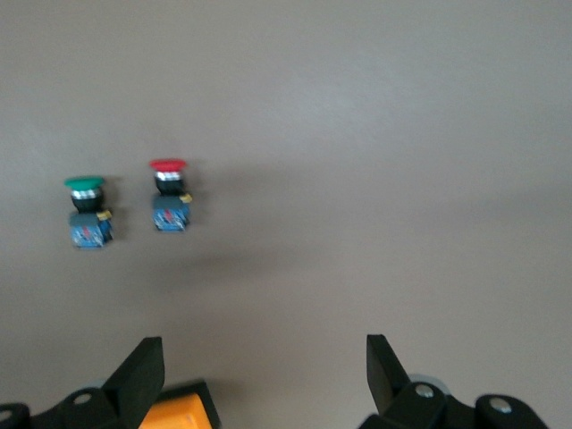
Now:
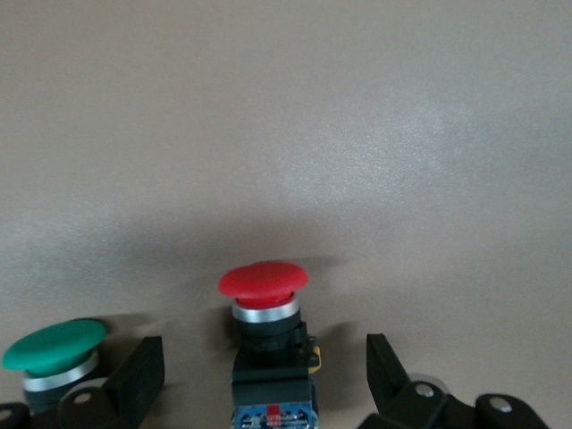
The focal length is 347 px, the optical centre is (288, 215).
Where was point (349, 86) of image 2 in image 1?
[216, 81]
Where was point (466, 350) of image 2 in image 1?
[259, 204]
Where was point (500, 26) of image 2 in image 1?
[286, 60]
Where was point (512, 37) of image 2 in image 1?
[291, 67]
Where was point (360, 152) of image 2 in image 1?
[219, 112]
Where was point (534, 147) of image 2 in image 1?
[296, 118]
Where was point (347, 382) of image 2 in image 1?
[208, 213]
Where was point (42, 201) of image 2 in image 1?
[74, 119]
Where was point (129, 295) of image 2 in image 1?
[114, 166]
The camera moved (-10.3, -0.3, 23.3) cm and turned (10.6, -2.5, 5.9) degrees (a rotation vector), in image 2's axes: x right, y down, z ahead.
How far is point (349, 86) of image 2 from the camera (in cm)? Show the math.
Match in image 1: (216, 81)
Lens distortion: small
With the camera's turn undone = (216, 81) rotated by (-10.6, 2.5, -5.9) degrees = (225, 158)
Shift in x = 225 - 349 = -124 px
Pixels from centre = 225 - 288 = -63 px
Depth = (focal length * move right - pixels from centre * move ahead) / shift = (347 * (-10.3) - (-63) * 23.3) / (-124) = (-3574.1 - (-1467.9)) / (-124) = -2106.2 / (-124) = 17.0 cm
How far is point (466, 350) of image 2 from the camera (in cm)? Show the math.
Match in image 1: (259, 204)
Lens distortion: small
With the camera's turn undone = (259, 204) rotated by (-10.6, 2.5, -5.9) degrees = (276, 271)
Shift in x = 276 - 466 = -190 px
Pixels from centre = 276 - 288 = -12 px
Depth = (focal length * move right - pixels from centre * move ahead) / shift = (347 * (-10.3) - (-12) * 23.3) / (-190) = (-3574.1 - (-279.6)) / (-190) = -3294.5 / (-190) = 17.3 cm
